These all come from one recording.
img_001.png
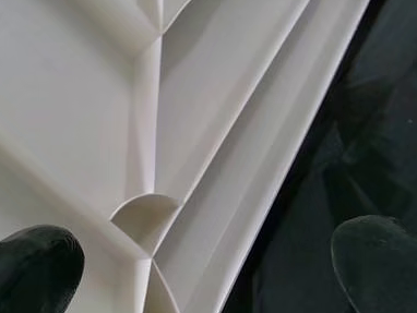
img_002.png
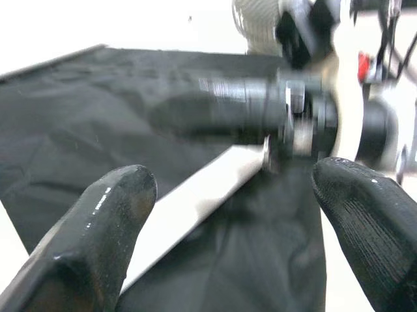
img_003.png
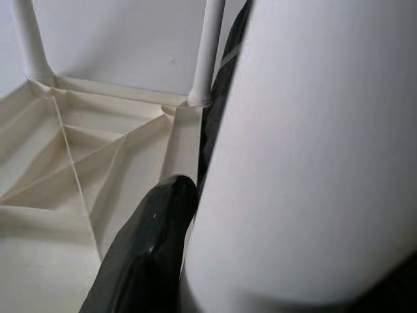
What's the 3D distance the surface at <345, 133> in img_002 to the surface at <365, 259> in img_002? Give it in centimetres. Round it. 8
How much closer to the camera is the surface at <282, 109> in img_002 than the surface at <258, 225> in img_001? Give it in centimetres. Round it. 15
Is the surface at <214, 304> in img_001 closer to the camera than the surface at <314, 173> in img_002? no
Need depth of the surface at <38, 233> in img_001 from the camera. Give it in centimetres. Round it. 8
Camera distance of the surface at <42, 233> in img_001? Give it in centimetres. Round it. 8
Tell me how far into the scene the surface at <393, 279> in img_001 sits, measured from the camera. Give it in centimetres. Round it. 8
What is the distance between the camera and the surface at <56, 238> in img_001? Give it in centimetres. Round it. 8
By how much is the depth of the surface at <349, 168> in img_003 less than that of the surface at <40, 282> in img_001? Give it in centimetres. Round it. 2
